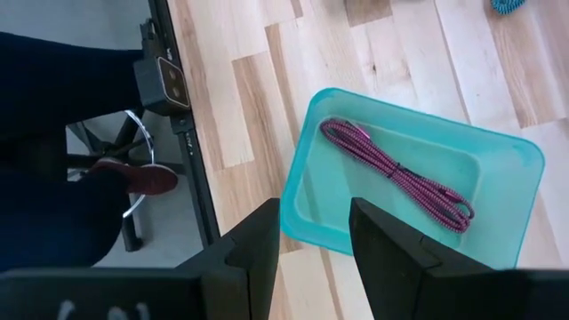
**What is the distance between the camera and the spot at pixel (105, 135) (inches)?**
47.1

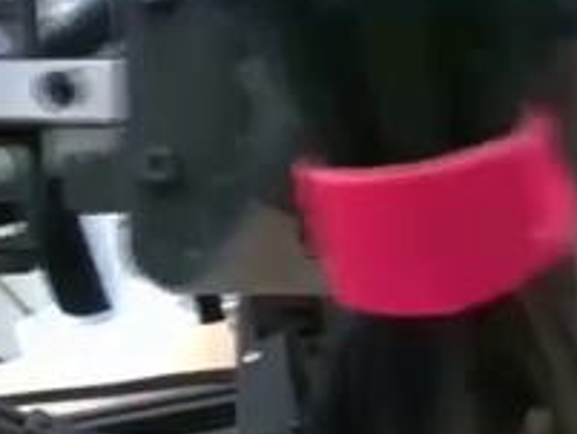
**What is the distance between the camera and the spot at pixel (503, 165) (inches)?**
3.1

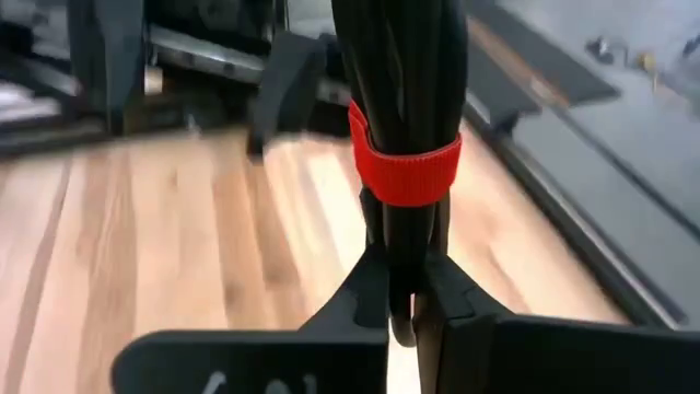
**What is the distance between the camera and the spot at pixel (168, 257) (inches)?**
15.6

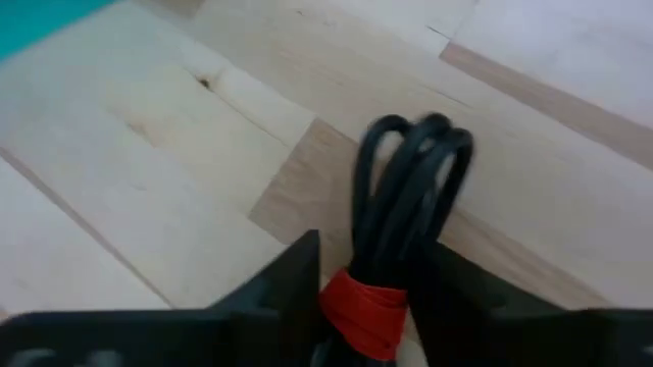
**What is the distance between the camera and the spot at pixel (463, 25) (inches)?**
4.5

